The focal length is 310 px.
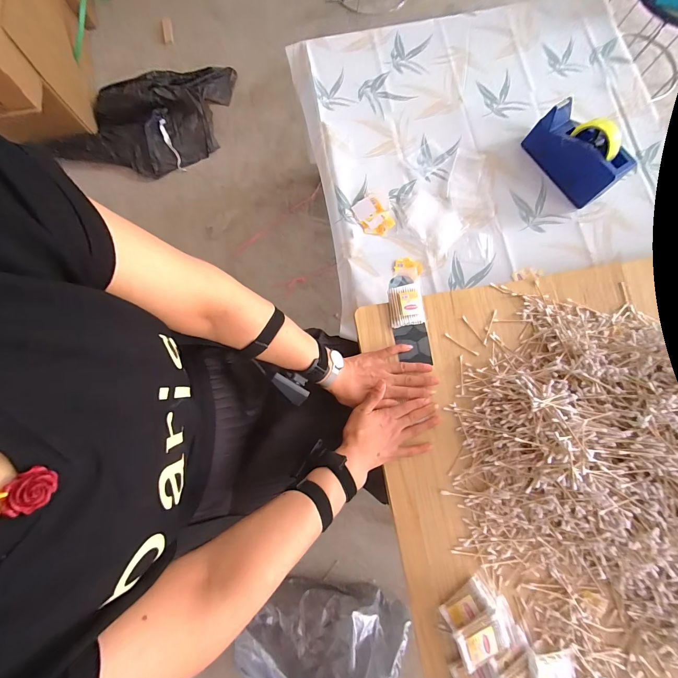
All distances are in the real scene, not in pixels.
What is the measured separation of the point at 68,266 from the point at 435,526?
0.584m

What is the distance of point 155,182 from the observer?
49.11 inches

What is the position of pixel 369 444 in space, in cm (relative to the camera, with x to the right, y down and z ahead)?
(4.6, 15.9, 47.2)

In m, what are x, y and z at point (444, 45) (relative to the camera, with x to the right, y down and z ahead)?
(0.263, -0.731, 0.778)

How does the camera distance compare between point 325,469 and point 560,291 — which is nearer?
point 325,469

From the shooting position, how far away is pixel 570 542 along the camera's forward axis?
499 mm

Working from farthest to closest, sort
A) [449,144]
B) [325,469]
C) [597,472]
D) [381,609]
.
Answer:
[381,609] → [449,144] → [597,472] → [325,469]

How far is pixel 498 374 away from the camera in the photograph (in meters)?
0.553

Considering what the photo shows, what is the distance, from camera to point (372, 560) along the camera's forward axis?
3.271 feet

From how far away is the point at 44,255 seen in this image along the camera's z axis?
0.189m

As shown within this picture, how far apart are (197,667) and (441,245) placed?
2.352 ft

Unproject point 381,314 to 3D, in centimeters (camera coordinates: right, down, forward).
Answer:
(7.8, -4.6, 58.1)

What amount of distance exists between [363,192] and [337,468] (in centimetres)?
58.0

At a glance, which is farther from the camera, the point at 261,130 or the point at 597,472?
the point at 261,130

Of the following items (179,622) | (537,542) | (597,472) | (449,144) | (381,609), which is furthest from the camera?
(381,609)

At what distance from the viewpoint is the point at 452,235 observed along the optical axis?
681 mm

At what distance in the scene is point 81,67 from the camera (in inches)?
48.47

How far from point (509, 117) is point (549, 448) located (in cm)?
75.1

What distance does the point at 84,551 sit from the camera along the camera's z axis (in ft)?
0.624

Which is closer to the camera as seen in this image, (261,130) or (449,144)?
(449,144)

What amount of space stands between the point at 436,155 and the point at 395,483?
710 millimetres

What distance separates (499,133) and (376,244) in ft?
1.335

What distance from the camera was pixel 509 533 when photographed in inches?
20.08
